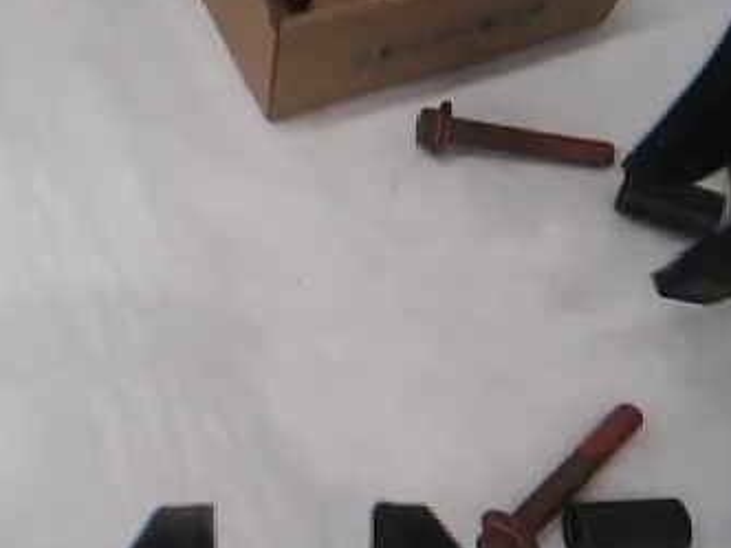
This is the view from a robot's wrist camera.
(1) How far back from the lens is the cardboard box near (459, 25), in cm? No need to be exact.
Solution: 40 centimeters.
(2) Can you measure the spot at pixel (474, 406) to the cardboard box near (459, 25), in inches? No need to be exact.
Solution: 5 inches.
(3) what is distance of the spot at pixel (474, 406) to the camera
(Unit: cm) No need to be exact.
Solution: 35 centimeters.
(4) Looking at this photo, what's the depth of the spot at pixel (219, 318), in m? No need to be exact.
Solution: 0.36 meters.
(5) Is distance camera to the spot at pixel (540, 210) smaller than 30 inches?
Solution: Yes.
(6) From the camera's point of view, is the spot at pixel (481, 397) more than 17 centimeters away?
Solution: Yes.
